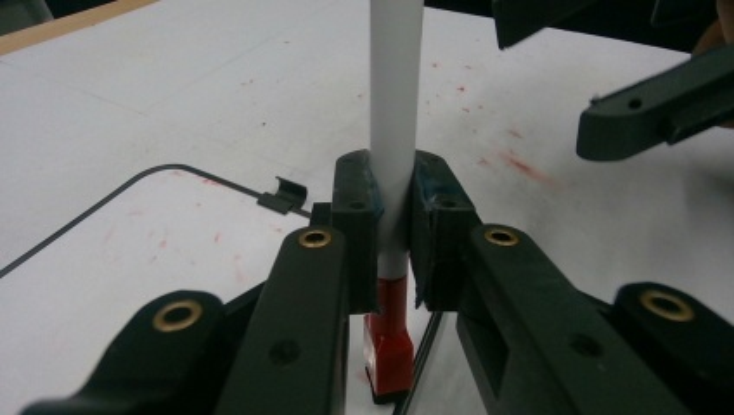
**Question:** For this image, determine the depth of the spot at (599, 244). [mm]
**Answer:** About 171mm.

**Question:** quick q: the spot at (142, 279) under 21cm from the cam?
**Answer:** Yes.

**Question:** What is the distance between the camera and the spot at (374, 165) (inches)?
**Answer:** About 3.5in.

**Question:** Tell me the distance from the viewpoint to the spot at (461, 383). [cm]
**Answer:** About 12.5cm.

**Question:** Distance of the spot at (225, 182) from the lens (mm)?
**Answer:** About 188mm.

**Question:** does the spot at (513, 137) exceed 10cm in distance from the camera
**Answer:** Yes.

